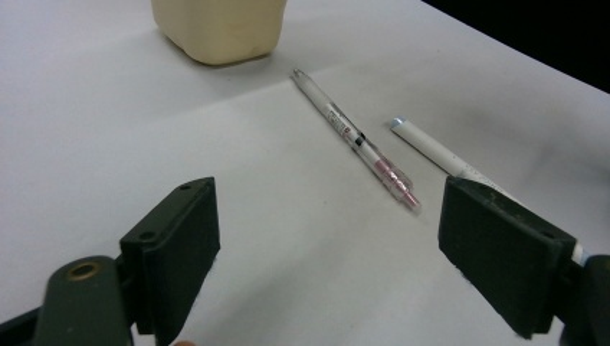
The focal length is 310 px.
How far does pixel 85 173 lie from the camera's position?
153mm

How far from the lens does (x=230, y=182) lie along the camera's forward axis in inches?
6.74

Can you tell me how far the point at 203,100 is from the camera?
0.699 ft

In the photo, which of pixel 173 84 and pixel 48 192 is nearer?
pixel 48 192

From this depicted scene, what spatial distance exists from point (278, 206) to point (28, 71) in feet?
0.58

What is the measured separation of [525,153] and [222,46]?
0.27 meters

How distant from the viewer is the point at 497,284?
0.248 feet

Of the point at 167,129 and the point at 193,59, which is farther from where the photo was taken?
the point at 193,59

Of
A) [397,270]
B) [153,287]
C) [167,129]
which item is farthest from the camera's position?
[167,129]

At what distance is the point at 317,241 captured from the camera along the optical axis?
0.16 meters

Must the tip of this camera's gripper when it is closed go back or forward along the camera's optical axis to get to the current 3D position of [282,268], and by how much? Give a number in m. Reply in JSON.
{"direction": "forward", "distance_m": 0.031}

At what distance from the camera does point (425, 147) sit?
0.22m

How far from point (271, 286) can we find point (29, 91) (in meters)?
0.18

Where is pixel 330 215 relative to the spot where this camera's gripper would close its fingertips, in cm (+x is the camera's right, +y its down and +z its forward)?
(0.4, 1.6, 5.9)

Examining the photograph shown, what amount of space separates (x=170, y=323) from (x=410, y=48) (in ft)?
1.25

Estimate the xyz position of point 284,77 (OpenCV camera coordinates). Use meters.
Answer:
(-0.017, -0.079, 0.258)

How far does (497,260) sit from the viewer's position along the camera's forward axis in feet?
0.25

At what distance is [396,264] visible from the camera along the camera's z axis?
0.16 metres

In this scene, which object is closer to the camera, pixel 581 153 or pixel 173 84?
pixel 173 84

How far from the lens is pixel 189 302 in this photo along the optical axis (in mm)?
72

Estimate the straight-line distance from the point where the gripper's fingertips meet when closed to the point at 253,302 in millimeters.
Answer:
59

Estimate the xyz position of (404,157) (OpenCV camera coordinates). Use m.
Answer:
(0.072, -0.011, 0.223)

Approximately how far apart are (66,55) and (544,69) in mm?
539

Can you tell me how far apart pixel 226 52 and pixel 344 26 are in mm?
189

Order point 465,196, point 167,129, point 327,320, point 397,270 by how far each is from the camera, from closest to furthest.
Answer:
1. point 465,196
2. point 327,320
3. point 397,270
4. point 167,129

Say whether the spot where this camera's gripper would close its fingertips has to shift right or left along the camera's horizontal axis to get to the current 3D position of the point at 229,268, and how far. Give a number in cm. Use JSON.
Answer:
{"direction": "left", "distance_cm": 4.3}

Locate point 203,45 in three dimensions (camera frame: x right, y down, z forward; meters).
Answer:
(-0.072, -0.090, 0.220)
